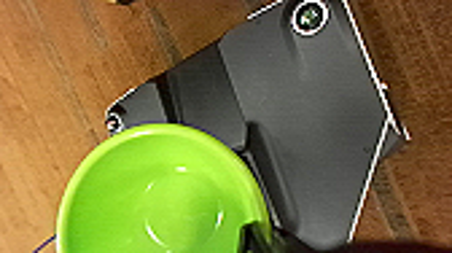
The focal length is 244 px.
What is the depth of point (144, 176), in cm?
16.2
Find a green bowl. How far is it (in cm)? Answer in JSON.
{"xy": [160, 198], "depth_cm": 16.5}
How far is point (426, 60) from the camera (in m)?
0.549
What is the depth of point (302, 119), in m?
0.425
